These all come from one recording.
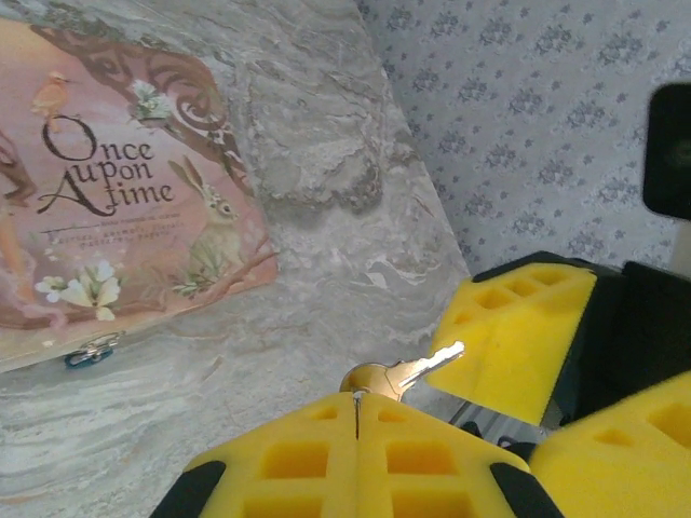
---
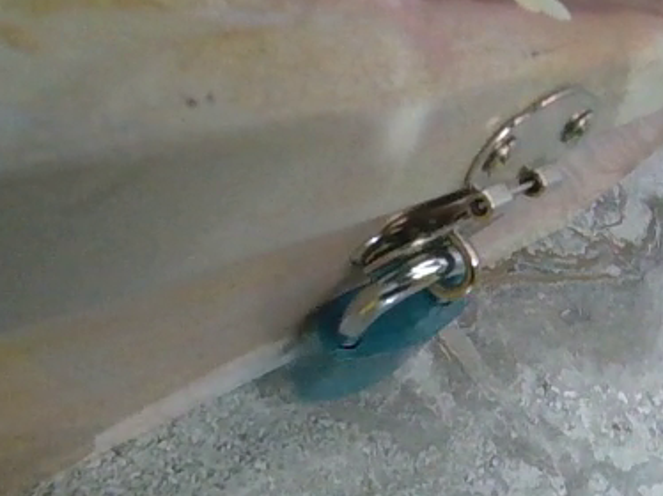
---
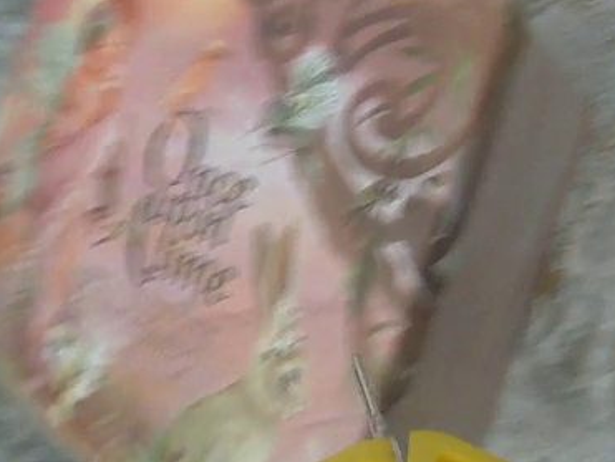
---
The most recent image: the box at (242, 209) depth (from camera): 204 millimetres.
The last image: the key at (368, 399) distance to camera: 164 millimetres.
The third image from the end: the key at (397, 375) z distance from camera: 99 millimetres.
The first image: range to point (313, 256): 454 millimetres.
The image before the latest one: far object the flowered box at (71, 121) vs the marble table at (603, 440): The marble table.
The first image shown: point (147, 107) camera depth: 270 millimetres.
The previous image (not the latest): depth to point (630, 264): 207 millimetres.
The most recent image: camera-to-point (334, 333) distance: 174 millimetres.
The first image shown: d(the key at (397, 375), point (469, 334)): 32 millimetres.
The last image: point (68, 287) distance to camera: 253 millimetres.
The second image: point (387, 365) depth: 143 millimetres.
